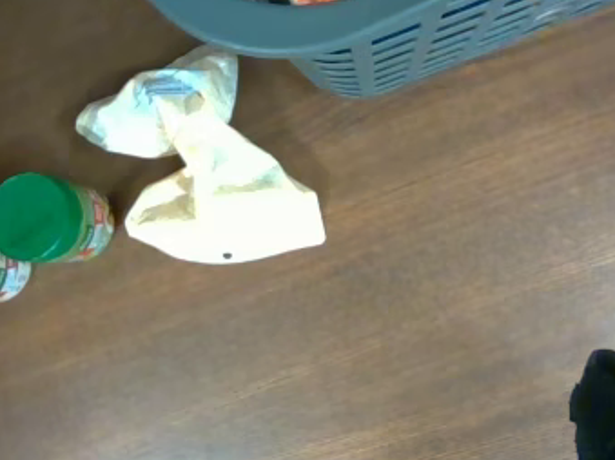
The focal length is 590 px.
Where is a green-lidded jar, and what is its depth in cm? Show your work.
Location: (48, 216)
Edge pixels: (43, 262), (57, 178)
Size in pixels = √((57 - 43)² + (262 - 178)²) = 85 px
Actual size ≈ 6.2 cm
Depth = focal length × actual size / size in pixels = 590 × 6.2 / 85 = 43.0 cm
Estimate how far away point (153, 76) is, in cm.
46.5
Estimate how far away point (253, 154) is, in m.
0.450
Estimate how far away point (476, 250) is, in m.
0.448
